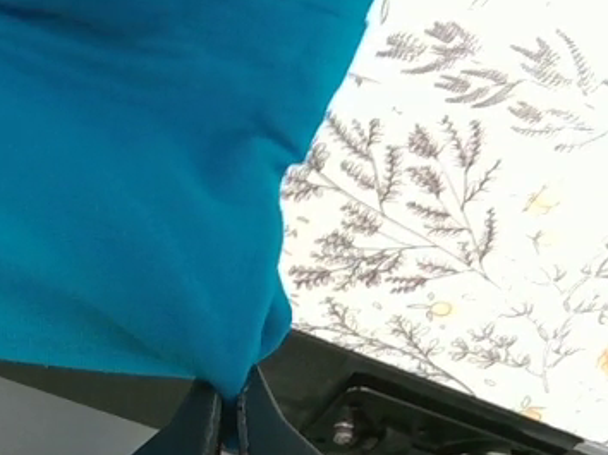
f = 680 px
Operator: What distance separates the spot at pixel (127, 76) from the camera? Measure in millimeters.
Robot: About 221 mm
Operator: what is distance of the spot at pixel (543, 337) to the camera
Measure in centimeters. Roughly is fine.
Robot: About 31 cm
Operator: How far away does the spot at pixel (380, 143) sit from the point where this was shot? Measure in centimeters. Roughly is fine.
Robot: About 25 cm
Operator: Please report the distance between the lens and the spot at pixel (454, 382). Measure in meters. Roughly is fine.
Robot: About 0.34 m
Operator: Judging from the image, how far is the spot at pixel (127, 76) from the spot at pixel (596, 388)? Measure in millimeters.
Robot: About 260 mm
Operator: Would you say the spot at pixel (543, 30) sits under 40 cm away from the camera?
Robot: Yes
